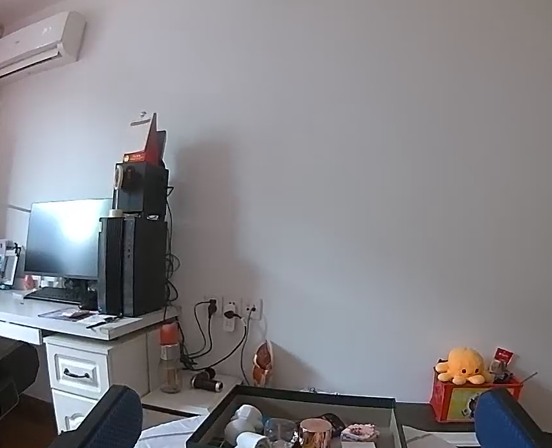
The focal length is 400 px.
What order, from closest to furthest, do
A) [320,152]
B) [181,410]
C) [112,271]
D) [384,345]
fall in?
1. [181,410]
2. [112,271]
3. [384,345]
4. [320,152]

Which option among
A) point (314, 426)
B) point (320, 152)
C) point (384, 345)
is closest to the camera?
point (314, 426)

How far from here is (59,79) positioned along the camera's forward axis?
196.5 centimetres

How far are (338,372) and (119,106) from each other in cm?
161.6

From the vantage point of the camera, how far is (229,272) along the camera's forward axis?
1634mm

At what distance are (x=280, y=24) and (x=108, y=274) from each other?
1322 mm

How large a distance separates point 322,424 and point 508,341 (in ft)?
4.135

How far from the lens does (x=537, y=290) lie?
4.511ft

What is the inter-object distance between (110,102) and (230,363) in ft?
4.591

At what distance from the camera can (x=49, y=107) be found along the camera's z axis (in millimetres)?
1956

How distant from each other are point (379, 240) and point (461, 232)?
338 mm

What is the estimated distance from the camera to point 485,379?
1.218 m

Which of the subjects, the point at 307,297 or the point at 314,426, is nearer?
the point at 314,426

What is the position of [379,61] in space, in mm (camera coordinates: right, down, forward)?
(433, -723, 1607)

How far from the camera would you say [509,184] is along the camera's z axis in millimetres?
1446

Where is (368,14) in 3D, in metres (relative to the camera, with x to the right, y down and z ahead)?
(0.402, -0.988, 1.639)

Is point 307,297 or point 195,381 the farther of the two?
point 307,297

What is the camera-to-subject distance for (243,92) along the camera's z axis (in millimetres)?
1709

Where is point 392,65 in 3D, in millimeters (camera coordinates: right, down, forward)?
(487, -705, 1594)

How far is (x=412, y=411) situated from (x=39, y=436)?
1.767 m

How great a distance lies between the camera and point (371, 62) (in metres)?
1.613

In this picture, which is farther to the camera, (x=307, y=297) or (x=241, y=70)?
(x=241, y=70)

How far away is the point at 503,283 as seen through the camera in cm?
141.1
